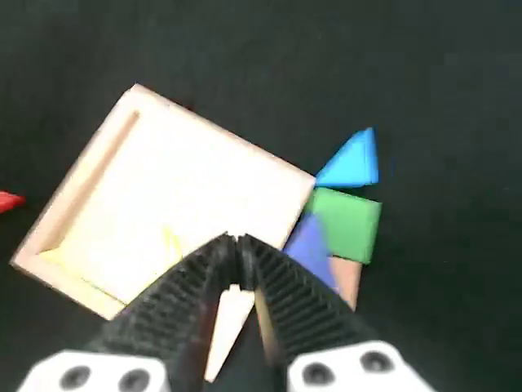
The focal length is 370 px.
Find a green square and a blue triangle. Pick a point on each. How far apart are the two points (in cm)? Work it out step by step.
Green square: pixel (348, 216), depth ≈ 21.4 cm
Blue triangle: pixel (352, 167), depth ≈ 22.1 cm
Offset across the image ≈ 2.9 cm
Depth offset = 22.1 - 21.4 = 0.7 cm
Straight-line distance = √(offset across the image² + depth offset²) = √(2.9² + 0.7²) = 3.0 cm
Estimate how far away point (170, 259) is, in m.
0.210
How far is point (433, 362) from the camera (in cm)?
20.4
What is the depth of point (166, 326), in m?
0.089
